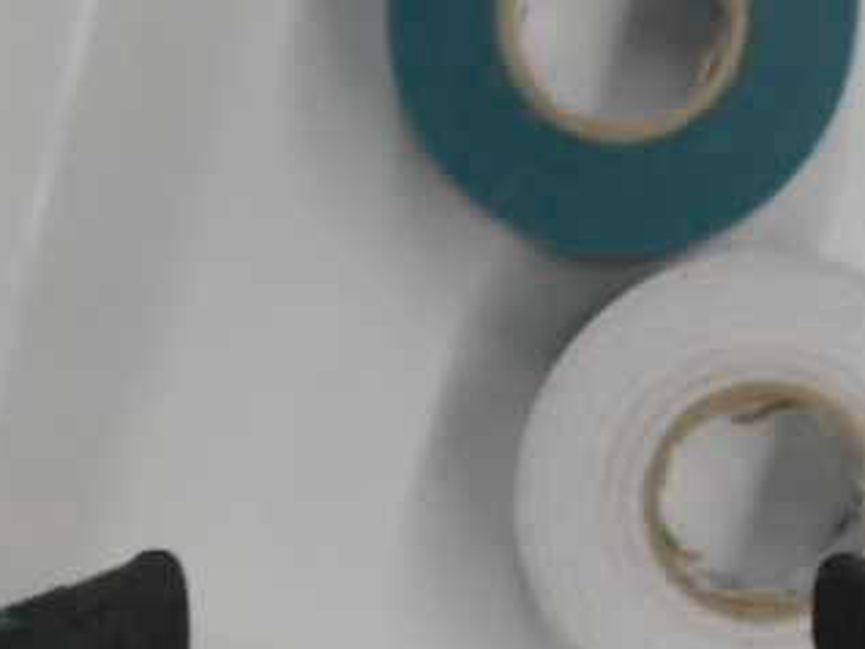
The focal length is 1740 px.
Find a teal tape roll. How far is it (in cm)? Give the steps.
Position in the image: (588, 192)
Opposite edges: (397, 74), (844, 74)
Apparent span = 844 - 397 = 447 px
Physical span ≈ 6.8 cm
Distance = focal length * physical span / apparent span = 1740 * 6.8 / 447 = 26.5 cm
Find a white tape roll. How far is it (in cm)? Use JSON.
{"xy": [765, 410], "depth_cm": 27.8}
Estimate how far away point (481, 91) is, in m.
0.265
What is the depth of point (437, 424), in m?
0.290
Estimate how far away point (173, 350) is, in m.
0.291
